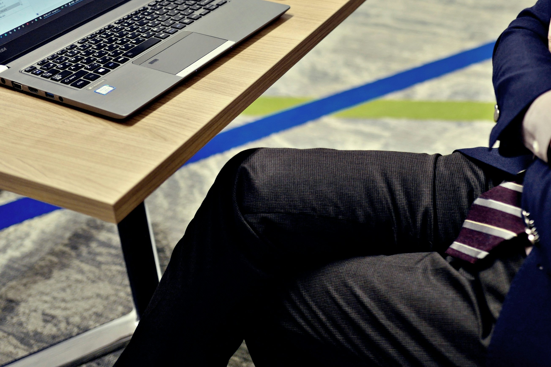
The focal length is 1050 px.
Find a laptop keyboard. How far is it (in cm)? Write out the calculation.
Pixel: (123, 39)
Opposite edges: (21, 71), (225, 0)
Apparent size = sqrt((225 - 21)^2 + (71 - 0)^2) = 216 px
Real size: about 24.5 cm
Distance from the camera = focal length * real size / apparent size = 1050 * 24.5 / 216 = 119.1 cm
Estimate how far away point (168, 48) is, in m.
1.18
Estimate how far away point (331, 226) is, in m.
1.16
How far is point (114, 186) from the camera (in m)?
1.00
